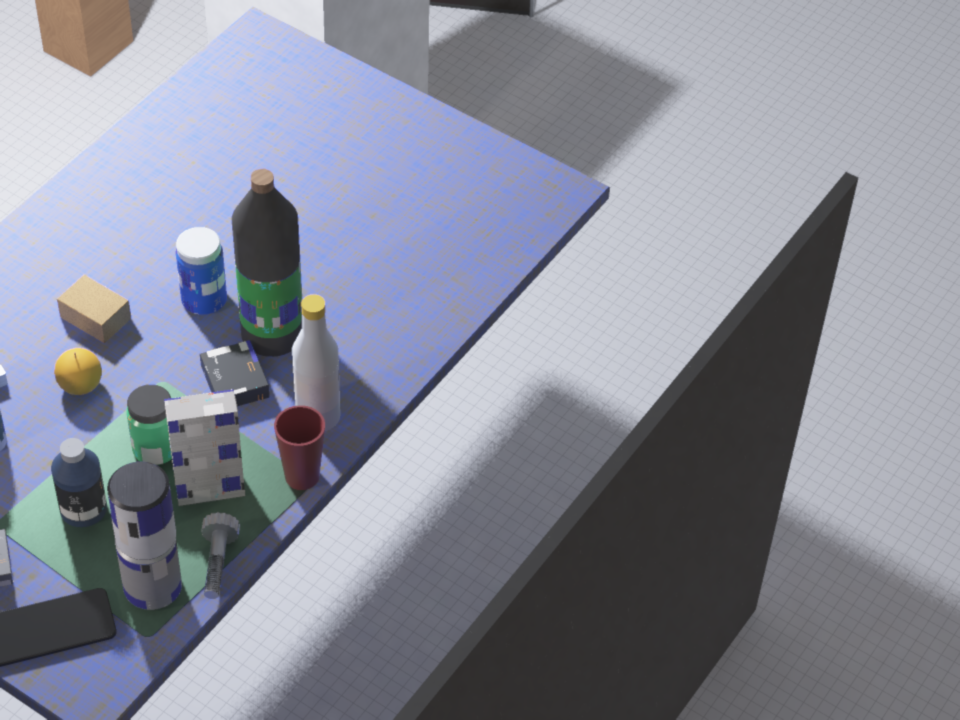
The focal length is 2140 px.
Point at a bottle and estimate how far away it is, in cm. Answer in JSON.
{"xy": [317, 363], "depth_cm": 278.6}
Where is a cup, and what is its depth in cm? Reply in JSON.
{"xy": [300, 445], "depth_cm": 274.1}
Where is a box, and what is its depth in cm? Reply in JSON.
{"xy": [235, 372], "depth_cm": 292.1}
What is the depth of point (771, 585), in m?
3.763
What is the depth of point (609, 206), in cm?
433.6
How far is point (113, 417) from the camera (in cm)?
290.1
